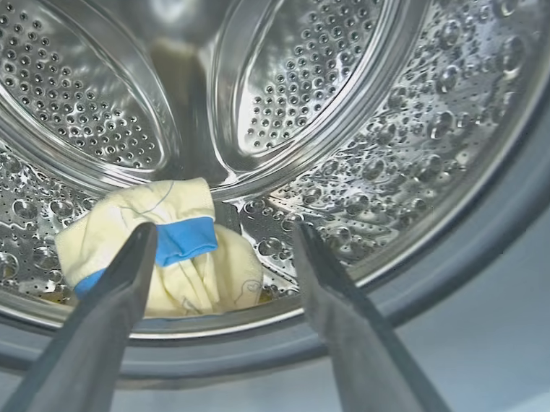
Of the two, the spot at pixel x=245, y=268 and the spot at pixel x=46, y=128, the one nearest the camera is the spot at pixel x=245, y=268.
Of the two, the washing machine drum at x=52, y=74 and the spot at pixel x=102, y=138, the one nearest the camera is the washing machine drum at x=52, y=74.
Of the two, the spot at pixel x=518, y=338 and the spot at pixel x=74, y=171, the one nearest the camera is the spot at pixel x=518, y=338.
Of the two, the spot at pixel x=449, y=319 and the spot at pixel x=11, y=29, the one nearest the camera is the spot at pixel x=449, y=319.
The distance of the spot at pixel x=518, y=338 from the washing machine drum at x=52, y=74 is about 441 mm.
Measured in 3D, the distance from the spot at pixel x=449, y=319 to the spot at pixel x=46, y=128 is 430 mm.
